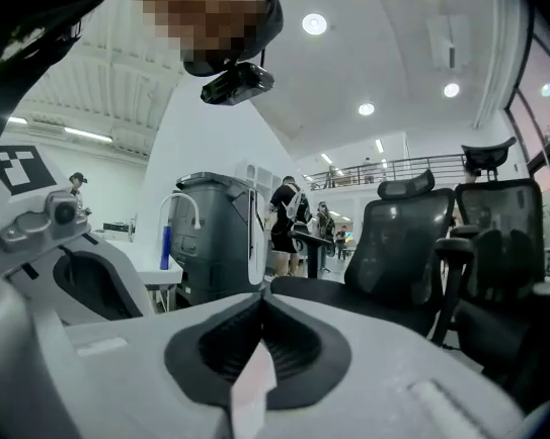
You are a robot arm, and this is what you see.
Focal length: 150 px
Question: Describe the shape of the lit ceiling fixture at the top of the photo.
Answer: Round

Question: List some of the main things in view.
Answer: Office chairs, bin, people, railing, ceiling lights

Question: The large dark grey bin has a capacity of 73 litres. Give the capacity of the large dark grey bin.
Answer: The large dark grey bin has a capacity of 73 litres.

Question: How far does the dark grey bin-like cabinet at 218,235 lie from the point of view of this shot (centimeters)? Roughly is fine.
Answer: 94

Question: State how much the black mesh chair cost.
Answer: The photo can't show what the chair cost, so I can't tell.

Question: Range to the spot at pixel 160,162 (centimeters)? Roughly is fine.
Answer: 104

